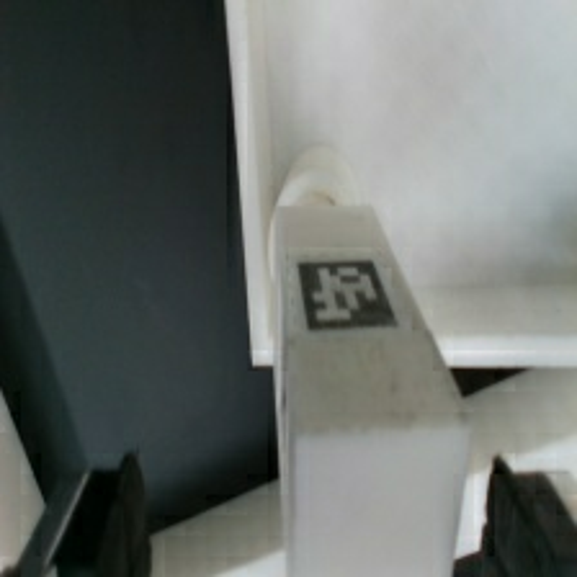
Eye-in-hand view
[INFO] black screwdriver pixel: No black screwdriver visible.
